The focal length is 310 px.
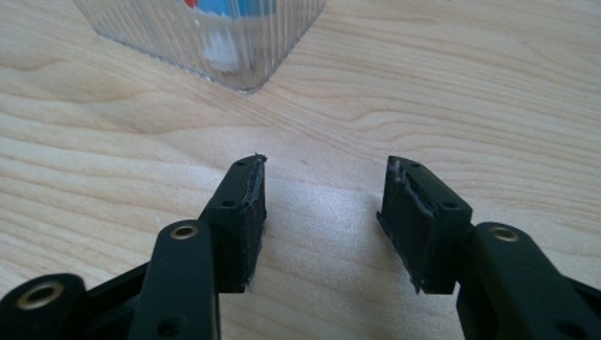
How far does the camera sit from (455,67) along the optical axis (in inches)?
5.70

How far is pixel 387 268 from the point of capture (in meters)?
0.10

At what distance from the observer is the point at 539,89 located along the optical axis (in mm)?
138

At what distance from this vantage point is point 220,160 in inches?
4.80

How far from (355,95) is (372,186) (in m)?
0.04

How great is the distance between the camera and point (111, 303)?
62 mm

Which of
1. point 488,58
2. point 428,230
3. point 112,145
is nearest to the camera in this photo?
point 428,230

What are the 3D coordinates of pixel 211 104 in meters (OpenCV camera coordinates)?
(-0.039, -0.029, 0.135)

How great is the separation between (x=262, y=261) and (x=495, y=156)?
99mm

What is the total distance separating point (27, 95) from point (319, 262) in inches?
5.91

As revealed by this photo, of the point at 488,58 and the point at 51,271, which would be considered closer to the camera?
the point at 51,271

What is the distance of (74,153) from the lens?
0.12 meters

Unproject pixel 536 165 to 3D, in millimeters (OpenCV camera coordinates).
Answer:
(93, -2, 120)

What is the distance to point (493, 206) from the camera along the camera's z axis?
11.2cm

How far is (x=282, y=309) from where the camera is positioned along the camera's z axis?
0.315ft

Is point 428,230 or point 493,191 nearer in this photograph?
point 428,230

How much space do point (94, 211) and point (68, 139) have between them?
0.04 meters

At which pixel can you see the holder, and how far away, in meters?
[213, 38], 0.117 meters
